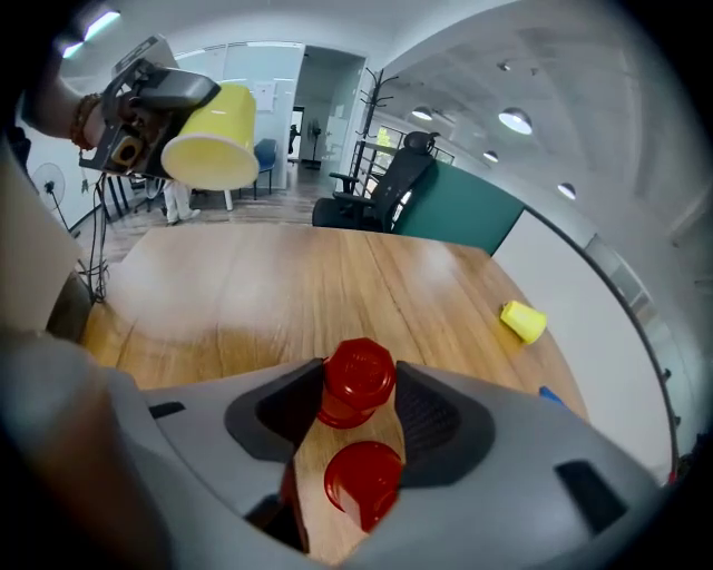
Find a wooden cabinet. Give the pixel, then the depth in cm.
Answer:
I can't see the wooden cabinet here.
Pixel column 360, row 298 further away than the red cup at column 357, row 384? Write 1 for yes and 0 for no.
Answer:
1
Along the viewing direction, how far away is pixel column 419, row 195?
Answer:
Approximately 92.5 centimetres.
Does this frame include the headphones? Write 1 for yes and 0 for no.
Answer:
0
